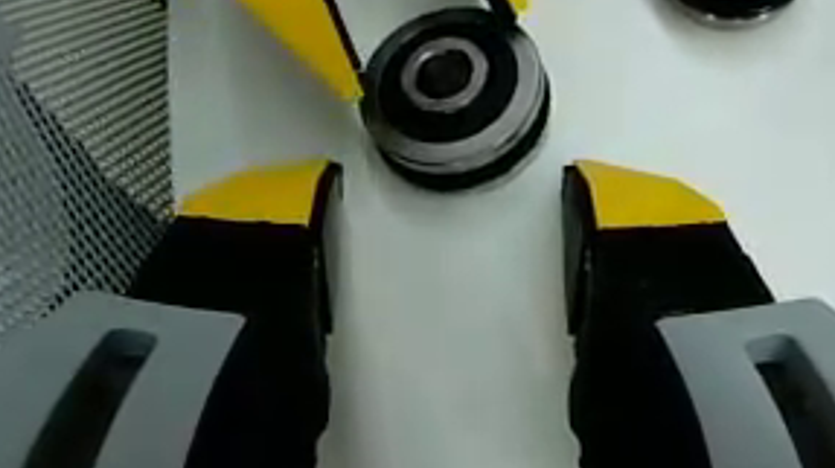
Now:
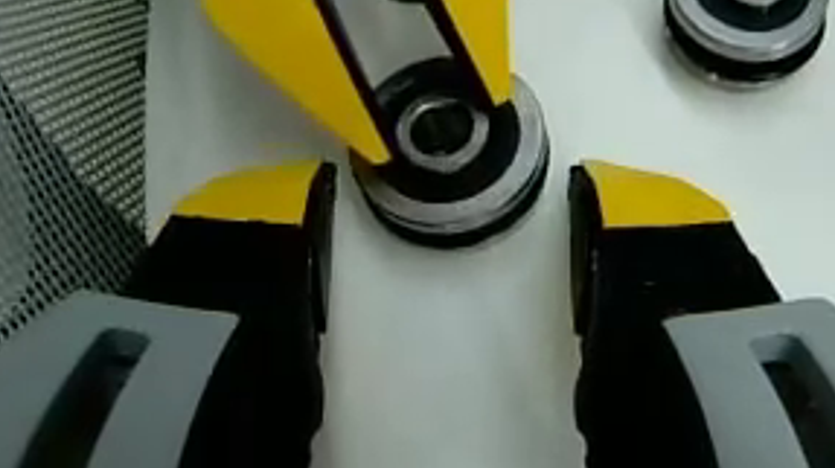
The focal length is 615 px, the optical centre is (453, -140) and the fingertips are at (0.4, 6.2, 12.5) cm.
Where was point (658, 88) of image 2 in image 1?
[650, 31]
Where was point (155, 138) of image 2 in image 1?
[178, 134]
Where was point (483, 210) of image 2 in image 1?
[485, 147]
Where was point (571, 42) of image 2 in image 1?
out of view
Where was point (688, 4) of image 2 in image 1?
out of view
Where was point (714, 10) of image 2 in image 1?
out of view
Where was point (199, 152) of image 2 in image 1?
[218, 136]
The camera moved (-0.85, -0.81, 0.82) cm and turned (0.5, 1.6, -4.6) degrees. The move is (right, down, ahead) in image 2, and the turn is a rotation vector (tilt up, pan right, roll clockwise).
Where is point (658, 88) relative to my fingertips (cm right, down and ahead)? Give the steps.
Match in image 1: (650, 31)
Lens distortion: too large to triangulate
Depth ≈ 13.8 cm
Right of the camera ≈ 5.0 cm
Down from the camera ≈ 5.6 cm
Offset = (right, down, depth) - fingertips = (5.0, 5.6, 13.8) - (0.4, 6.2, 12.5) = (4.6, -0.6, 1.3) cm
Between the fingers? maybe
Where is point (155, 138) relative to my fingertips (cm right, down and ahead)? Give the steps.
Match in image 1: (178, 134)
Lens distortion: too large to triangulate
Depth ≈ 14.4 cm
Right of the camera ≈ -8.3 cm
Down from the camera ≈ 7.7 cm
Offset = (right, down, depth) - fingertips = (-8.3, 7.7, 14.4) - (0.4, 6.2, 12.5) = (-8.7, 1.5, 1.9) cm
Between the fingers? no
